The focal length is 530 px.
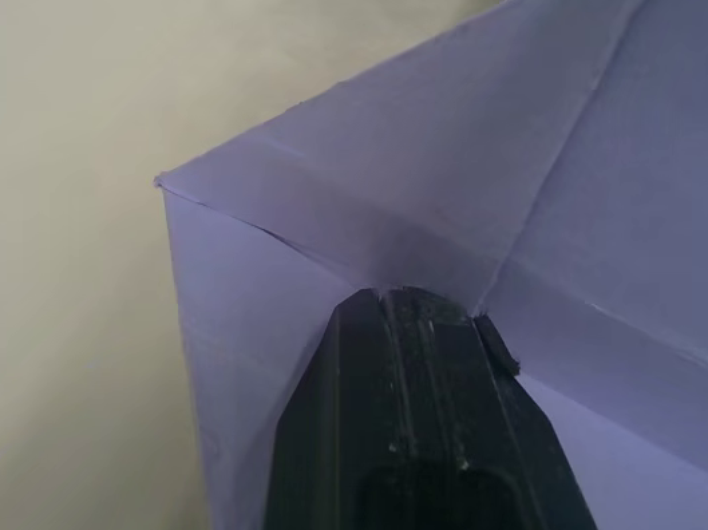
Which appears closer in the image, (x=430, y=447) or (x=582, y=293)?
(x=430, y=447)

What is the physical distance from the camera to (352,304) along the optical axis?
0.254ft

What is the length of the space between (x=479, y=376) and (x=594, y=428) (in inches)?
1.61

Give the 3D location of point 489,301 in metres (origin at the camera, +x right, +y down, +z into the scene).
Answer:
(0.022, 0.006, 0.088)

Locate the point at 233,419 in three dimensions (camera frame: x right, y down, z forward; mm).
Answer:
(-18, 23, 78)

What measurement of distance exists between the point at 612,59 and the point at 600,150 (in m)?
0.013

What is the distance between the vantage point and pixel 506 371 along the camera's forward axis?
0.071 metres

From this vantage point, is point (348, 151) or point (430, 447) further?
point (348, 151)

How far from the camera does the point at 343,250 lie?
93 mm

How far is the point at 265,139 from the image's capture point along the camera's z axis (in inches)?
3.55

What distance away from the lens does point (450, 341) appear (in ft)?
0.230

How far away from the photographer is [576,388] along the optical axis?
9.2 centimetres

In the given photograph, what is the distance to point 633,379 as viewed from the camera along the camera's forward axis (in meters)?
0.090

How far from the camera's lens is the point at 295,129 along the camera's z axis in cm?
8.8

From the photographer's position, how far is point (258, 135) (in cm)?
9.1

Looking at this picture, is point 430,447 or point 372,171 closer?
point 430,447

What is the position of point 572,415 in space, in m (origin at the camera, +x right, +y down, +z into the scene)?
(0.038, 0.026, 0.092)

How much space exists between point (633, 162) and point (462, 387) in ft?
0.142

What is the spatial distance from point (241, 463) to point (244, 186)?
0.046 meters

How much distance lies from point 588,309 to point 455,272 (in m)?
0.022

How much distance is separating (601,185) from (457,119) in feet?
0.078
